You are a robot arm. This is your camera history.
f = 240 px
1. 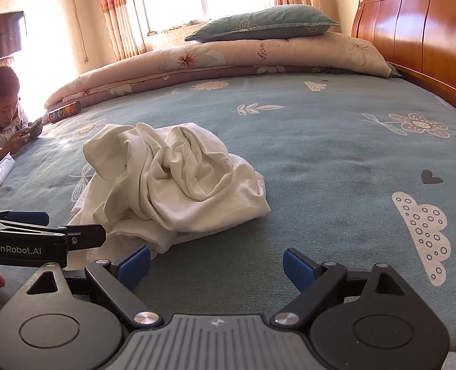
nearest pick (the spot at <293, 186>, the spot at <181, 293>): spot at <181, 293>
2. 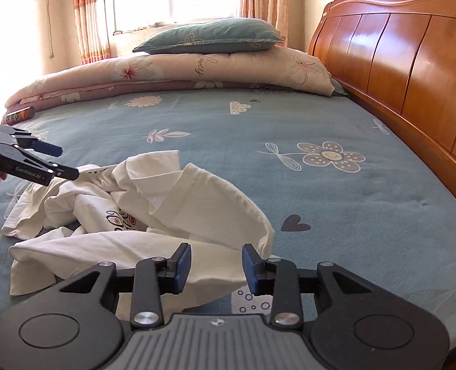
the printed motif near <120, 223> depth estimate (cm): 27.3
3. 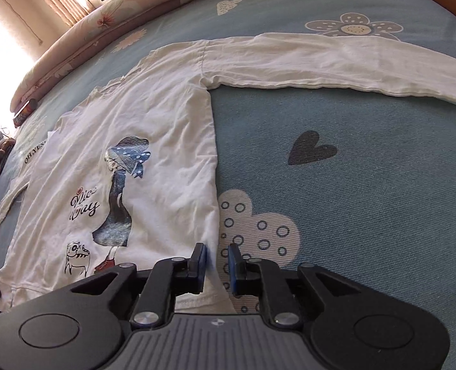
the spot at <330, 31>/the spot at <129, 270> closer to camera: spot at <129, 270>
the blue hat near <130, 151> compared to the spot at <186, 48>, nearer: blue hat near <130, 151>
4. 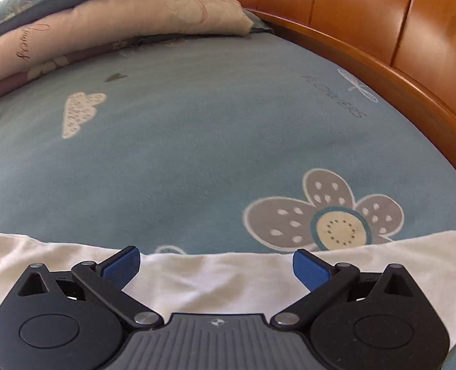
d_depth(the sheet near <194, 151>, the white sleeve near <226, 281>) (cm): 8.7
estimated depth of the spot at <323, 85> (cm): 36.2
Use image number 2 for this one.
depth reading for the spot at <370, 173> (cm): 43.5
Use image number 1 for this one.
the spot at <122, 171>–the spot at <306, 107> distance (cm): 44.6
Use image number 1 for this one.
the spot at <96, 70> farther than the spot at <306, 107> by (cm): 53.2
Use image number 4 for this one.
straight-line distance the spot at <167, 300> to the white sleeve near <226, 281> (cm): 4.0
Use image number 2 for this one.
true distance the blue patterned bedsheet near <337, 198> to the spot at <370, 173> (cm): 13.9
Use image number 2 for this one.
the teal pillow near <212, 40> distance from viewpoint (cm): 93.7
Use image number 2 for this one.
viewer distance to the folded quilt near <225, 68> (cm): 92.1
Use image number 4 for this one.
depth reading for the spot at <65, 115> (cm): 27.9
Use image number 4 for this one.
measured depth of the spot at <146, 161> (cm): 22.3
